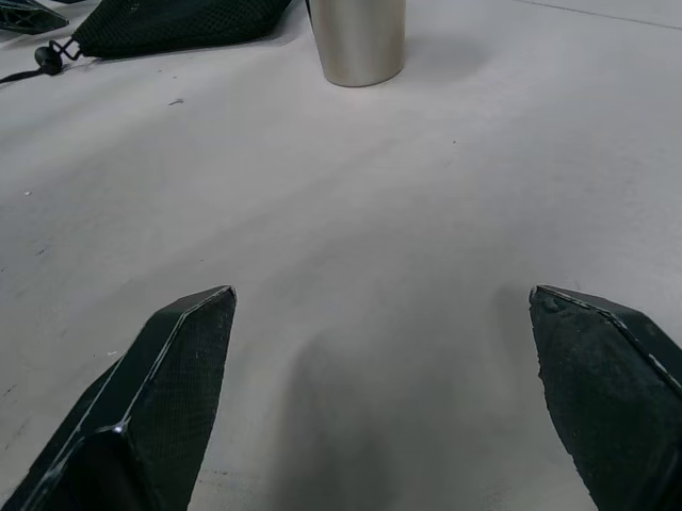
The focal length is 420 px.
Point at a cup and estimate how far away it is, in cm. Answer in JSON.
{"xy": [359, 42], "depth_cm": 20.3}
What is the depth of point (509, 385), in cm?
10.9
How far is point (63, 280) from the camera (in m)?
0.157
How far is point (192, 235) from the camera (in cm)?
16.5
